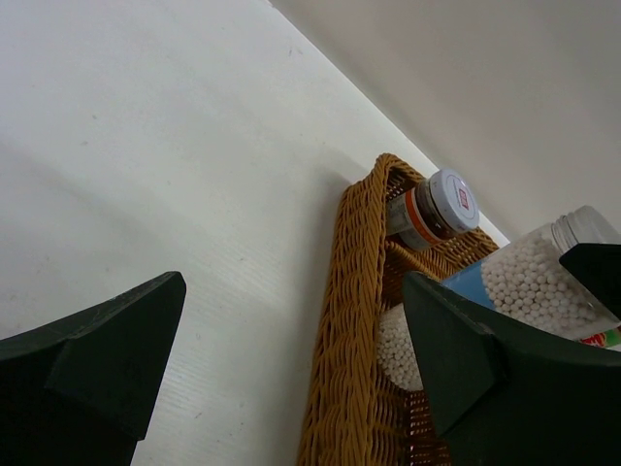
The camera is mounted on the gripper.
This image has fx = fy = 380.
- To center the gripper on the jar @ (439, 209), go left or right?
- Right
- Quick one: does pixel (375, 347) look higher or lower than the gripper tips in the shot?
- Lower
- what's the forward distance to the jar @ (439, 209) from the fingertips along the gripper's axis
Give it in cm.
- 14.5 centimetres
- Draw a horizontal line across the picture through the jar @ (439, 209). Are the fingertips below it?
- Yes
